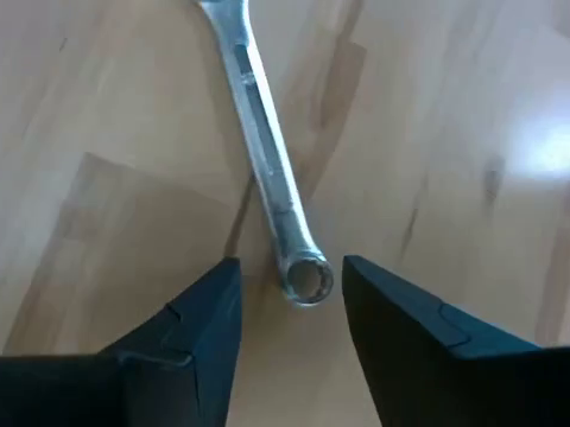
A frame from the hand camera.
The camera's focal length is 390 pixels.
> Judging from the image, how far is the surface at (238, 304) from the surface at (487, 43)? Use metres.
0.129 metres
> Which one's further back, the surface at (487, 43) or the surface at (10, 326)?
The surface at (487, 43)
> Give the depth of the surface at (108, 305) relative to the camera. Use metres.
0.098 metres
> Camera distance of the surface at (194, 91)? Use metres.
0.107 metres
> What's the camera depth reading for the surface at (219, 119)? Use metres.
0.109 metres
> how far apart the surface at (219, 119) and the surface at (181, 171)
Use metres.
0.018 metres
